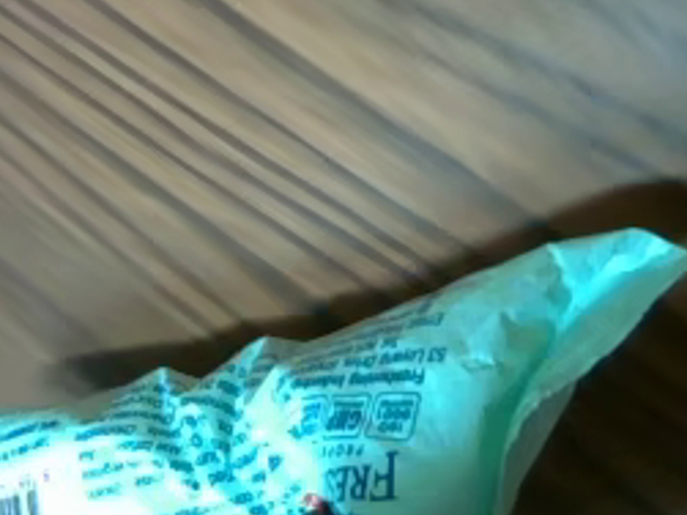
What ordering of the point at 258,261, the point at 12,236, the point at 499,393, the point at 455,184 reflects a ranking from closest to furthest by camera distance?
the point at 499,393
the point at 455,184
the point at 258,261
the point at 12,236

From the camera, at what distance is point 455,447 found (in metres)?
0.08

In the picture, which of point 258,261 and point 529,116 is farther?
point 258,261

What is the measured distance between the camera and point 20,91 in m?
0.15

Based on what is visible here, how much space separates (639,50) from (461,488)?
0.159 ft

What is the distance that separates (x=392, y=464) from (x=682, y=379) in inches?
1.53

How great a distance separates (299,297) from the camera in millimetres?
128

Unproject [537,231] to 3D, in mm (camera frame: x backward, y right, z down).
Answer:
(-104, 23, -3)

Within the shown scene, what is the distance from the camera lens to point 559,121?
0.10m

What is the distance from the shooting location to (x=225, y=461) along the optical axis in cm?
11.0

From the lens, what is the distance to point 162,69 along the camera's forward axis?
128 millimetres

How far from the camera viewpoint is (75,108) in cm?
14.1

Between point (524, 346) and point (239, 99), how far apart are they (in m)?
0.06

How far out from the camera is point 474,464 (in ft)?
0.27

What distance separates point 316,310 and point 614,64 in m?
0.06

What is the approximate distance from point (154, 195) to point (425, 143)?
48mm

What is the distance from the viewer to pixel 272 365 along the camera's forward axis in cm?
11.0

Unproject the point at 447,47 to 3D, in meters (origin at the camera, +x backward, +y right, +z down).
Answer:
(-0.103, 0.012, -0.025)

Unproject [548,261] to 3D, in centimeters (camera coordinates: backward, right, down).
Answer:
(-9.4, 2.2, 0.0)

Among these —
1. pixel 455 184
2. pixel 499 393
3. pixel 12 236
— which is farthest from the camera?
pixel 12 236

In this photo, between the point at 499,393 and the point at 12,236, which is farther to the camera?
the point at 12,236

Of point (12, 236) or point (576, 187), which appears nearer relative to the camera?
point (576, 187)

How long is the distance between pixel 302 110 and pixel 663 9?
0.159ft
